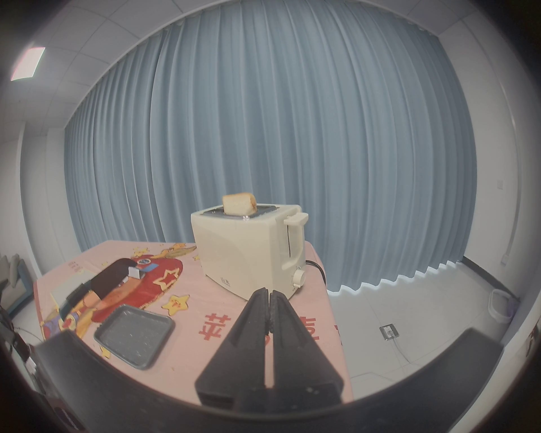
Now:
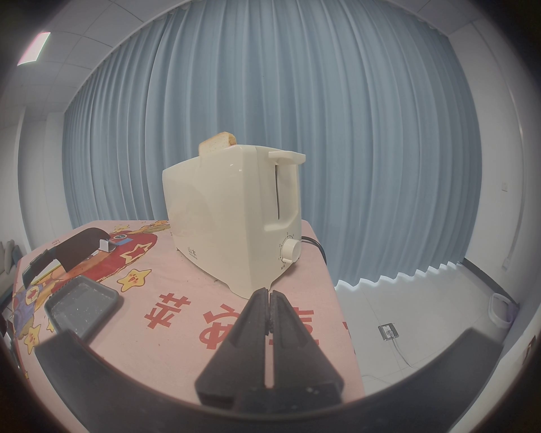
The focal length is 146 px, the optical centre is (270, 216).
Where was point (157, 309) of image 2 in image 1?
[207, 326]
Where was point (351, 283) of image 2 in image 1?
[353, 287]
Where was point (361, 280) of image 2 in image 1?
[362, 284]
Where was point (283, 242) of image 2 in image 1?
[293, 273]
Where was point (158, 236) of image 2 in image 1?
[182, 261]
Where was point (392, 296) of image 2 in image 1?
[392, 298]
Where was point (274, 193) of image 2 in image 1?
[287, 242]
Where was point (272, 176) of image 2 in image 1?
[285, 232]
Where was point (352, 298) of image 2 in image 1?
[354, 302]
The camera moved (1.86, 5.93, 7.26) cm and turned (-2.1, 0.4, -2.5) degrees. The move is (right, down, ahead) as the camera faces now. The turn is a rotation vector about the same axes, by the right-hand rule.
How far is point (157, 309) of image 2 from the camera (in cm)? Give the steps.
In image 1: (207, 326)
Lens distortion: too large to triangulate
Estimated depth ≈ 12.5 cm
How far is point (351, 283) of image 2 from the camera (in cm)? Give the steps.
In image 1: (353, 287)
Lens distortion: too large to triangulate
Estimated depth ≈ 107.6 cm
